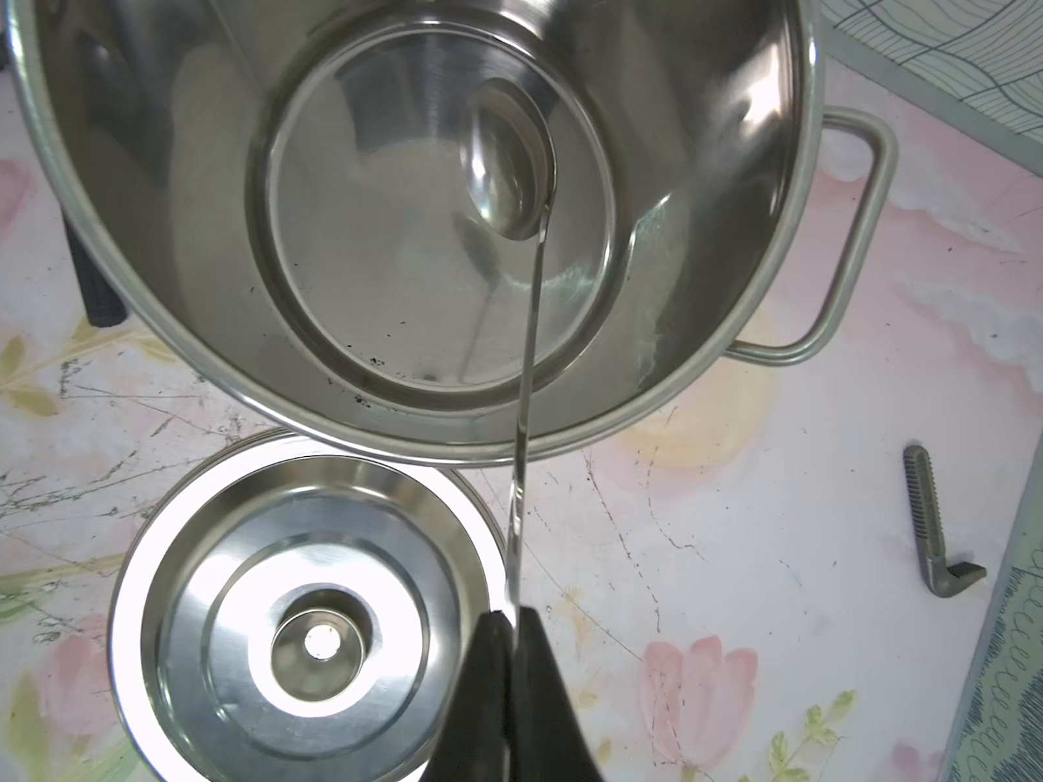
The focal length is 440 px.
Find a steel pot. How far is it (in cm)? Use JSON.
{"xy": [245, 134], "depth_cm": 26.3}
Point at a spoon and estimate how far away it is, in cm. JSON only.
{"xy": [506, 139], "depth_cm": 21.4}
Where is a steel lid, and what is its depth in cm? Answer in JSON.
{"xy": [310, 579], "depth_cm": 28.6}
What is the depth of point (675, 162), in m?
0.253
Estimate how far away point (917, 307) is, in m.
0.373
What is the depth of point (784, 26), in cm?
17.1
